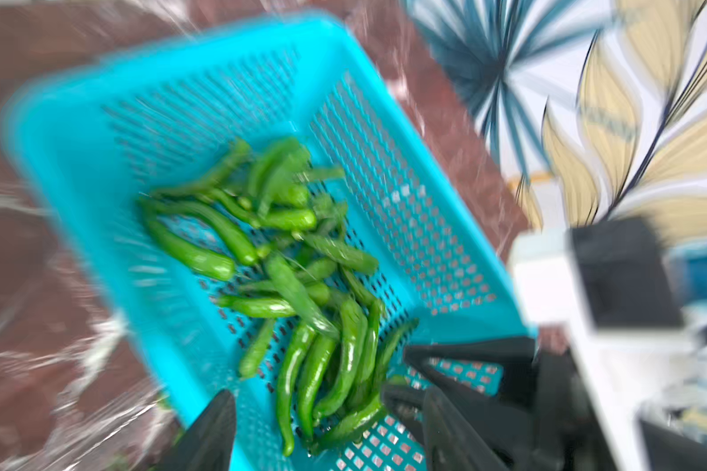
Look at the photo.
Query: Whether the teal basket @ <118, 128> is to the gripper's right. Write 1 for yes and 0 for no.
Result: 0
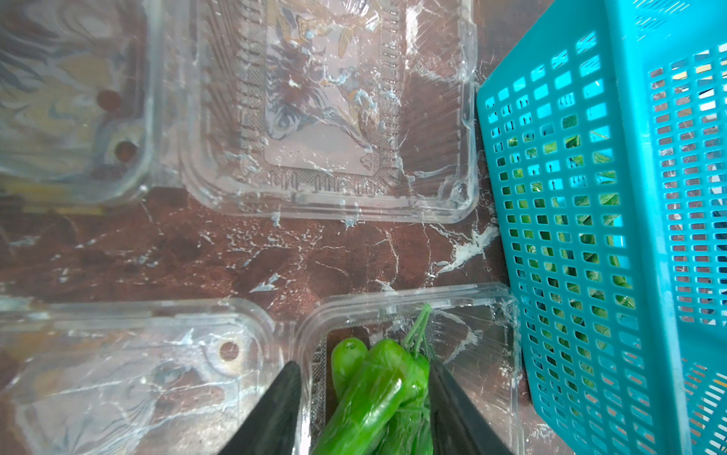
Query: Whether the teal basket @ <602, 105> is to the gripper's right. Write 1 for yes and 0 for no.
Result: 1
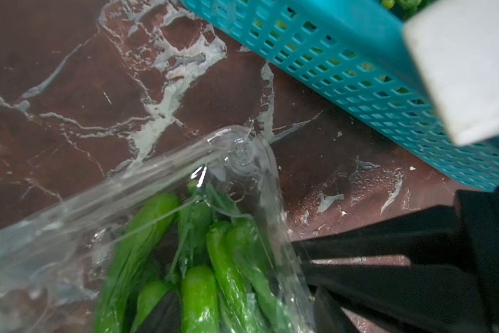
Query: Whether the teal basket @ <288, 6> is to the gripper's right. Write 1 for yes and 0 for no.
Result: 1
